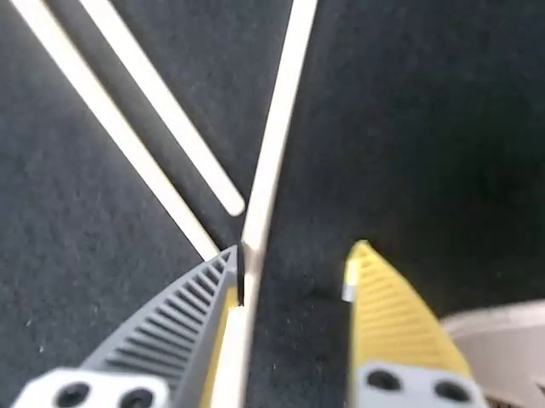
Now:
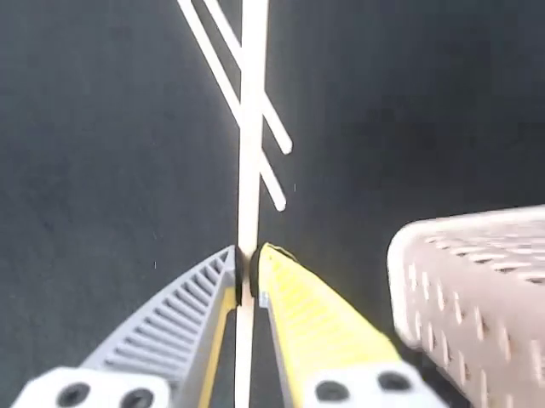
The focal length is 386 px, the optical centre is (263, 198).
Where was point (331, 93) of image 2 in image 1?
[324, 90]
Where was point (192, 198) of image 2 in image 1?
[79, 288]
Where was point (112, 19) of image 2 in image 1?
out of view
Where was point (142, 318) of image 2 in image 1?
on the gripper
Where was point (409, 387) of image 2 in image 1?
on the gripper
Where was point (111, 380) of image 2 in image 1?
on the gripper
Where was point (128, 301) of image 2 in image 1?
out of view
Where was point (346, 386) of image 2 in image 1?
on the gripper
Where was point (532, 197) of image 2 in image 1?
out of view
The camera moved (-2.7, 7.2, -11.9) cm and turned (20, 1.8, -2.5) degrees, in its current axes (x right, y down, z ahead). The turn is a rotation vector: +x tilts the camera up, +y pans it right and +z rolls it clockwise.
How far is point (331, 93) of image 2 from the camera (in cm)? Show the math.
Match in image 1: (324, 90)
Lens distortion: small
Without the rotation = (324, 90) rotated by (-20, -1.8, 2.5) degrees = (311, 230)
Disparity in y = 230 - 93 = 137 px
Pixels from centre = 230 - 198 = 32 px
Depth = (focal length · move down - pixels from centre · move ahead) / disparity = (386 · 7.2 - 32 · (-11.9)) / 137 = (2779.2 - (-380.8)) / 137 = 3160 / 137 = 23.1 cm
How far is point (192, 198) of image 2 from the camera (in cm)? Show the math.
Match in image 1: (79, 288)
Lens distortion: small
Without the rotation = (79, 288) rotated by (-20, -1.8, 2.5) degrees = (25, 442)
Disparity in y = 442 - 198 = 244 px
Pixels from centre = 442 - 198 = 244 px
Depth = (focal length · move down - pixels from centre · move ahead) / disparity = (386 · 7.2 - 244 · (-11.9)) / 244 = (2779.2 - (-2903.6)) / 244 = 5682.8 / 244 = 23.3 cm
